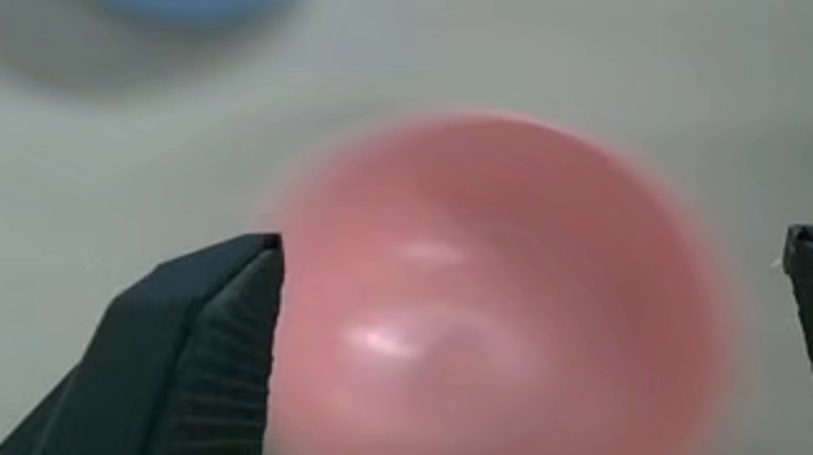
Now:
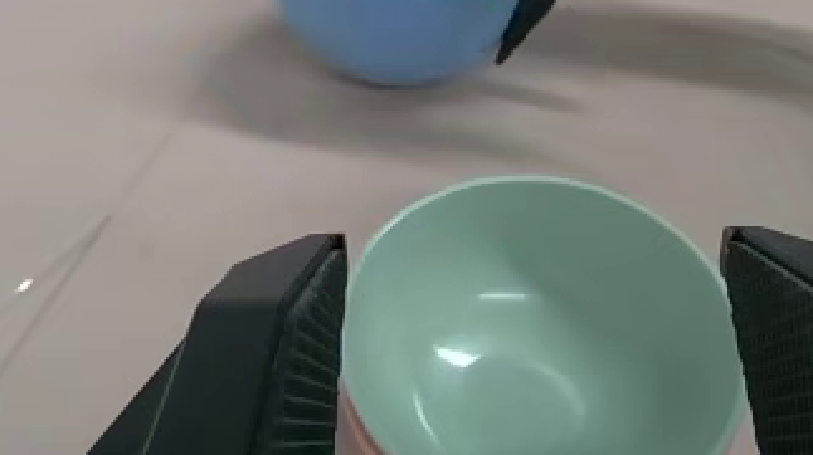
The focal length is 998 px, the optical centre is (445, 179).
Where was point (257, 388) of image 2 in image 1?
on the gripper
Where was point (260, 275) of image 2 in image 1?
on the gripper
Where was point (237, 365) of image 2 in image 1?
on the gripper
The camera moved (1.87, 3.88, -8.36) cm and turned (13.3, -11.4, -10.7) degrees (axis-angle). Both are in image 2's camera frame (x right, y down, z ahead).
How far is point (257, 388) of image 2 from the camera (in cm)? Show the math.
In image 1: it moves with the camera, so can't triangulate
Estimated depth ≈ 6.9 cm
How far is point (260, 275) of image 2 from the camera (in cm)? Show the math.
In image 1: it moves with the camera, so can't triangulate
Estimated depth ≈ 8.6 cm
